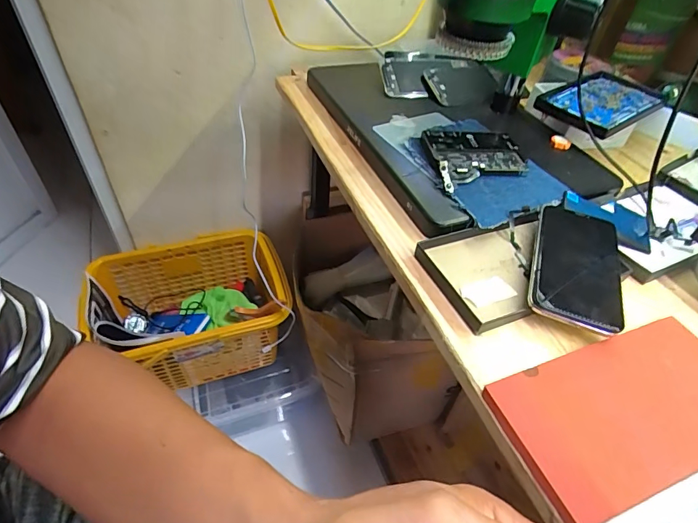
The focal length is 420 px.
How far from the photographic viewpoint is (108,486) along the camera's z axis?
21.2 centimetres

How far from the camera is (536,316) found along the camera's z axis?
13.57 inches

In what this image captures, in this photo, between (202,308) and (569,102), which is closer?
(569,102)

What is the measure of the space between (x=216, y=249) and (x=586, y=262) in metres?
0.723

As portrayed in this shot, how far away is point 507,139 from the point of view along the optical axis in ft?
1.552

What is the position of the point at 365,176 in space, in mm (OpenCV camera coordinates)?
(18, -96, 475)

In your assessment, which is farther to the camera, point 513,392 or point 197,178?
point 197,178

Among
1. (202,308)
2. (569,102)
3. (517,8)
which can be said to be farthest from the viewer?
(202,308)

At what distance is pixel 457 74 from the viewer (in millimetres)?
558

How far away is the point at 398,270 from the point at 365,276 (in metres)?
0.532

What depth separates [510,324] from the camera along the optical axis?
0.339m

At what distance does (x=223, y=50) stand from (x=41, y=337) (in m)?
0.561

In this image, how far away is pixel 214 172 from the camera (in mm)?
737

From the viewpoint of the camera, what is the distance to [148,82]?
2.140 feet

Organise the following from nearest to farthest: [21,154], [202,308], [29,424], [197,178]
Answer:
[29,424] < [197,178] < [202,308] < [21,154]

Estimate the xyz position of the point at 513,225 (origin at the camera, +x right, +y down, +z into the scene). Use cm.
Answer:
(15.9, -3.5, 41.0)

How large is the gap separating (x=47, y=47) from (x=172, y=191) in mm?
274

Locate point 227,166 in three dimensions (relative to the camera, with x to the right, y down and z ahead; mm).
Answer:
(-207, -162, 717)

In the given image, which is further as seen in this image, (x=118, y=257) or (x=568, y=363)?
(x=118, y=257)

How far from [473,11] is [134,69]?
523mm

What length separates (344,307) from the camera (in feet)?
2.940

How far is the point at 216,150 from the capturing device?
69.7cm

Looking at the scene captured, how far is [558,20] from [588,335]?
313mm
